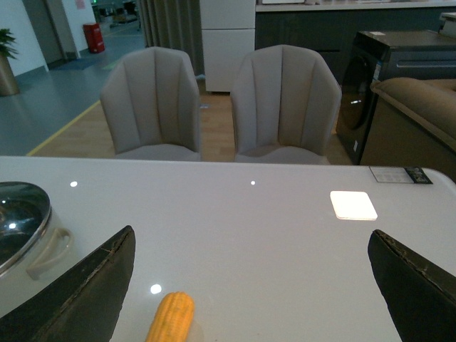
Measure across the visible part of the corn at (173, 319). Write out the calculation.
Actual size ≈ 4.9 cm
Edges: (155, 314), (190, 325)
Apparent size = √((190 − 155)² + (325 − 314)²) = 37 px
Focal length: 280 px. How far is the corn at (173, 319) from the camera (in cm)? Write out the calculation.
Distance = focal length × actual size ÷ apparent size = 280 × 4.9 ÷ 37 = 37.1 cm
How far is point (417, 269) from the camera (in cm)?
7.8
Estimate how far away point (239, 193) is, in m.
0.70
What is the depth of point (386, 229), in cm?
58.5
